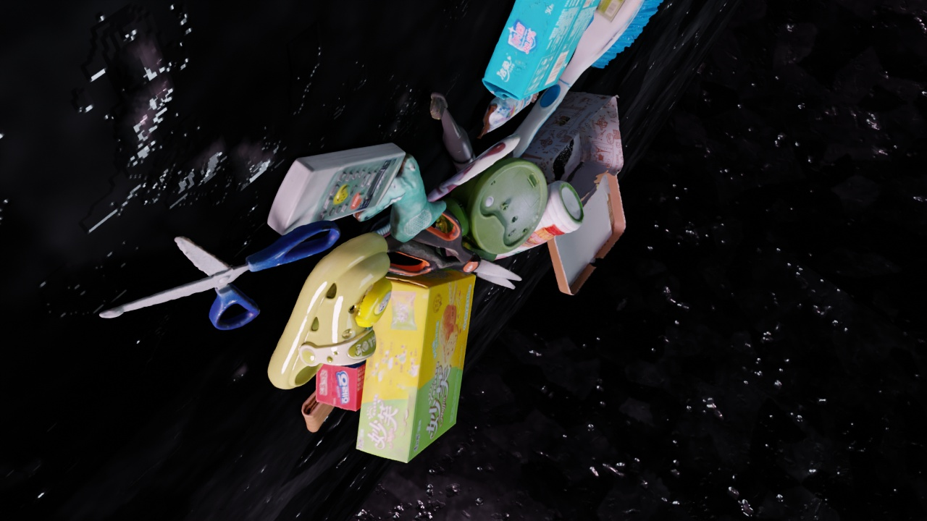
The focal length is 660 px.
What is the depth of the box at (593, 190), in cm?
98.6
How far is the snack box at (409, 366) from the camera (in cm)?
81.0
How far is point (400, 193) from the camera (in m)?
0.588
